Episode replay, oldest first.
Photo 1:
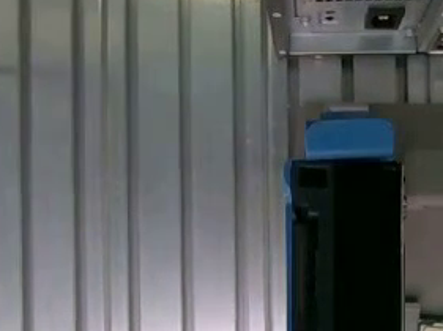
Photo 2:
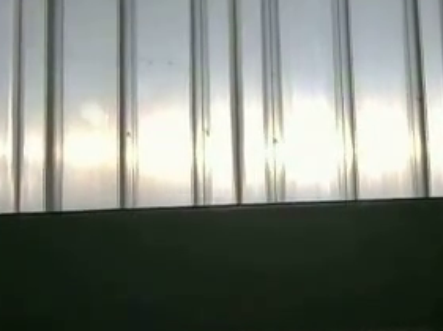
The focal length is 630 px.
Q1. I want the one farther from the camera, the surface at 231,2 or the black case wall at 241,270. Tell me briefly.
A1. I'd go with the surface at 231,2.

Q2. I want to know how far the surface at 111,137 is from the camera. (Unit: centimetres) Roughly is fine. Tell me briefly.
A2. I'd estimate 36cm.

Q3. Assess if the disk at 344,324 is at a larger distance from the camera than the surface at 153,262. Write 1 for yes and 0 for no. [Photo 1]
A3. 0

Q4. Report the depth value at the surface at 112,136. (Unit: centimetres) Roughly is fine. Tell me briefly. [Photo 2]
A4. Its depth is about 36cm.

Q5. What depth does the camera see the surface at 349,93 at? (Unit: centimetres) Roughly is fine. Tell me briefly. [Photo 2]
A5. It's about 35cm away.

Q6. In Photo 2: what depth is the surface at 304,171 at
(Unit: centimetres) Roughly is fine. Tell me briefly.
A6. 35cm.

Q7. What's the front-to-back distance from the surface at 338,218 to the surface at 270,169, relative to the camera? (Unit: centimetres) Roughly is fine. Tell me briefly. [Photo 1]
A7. 34cm.

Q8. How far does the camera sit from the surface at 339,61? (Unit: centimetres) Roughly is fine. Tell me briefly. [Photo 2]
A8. I'd say 36cm.

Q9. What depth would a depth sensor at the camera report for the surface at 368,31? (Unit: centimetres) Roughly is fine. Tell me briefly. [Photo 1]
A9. It's roughly 44cm from the lens.

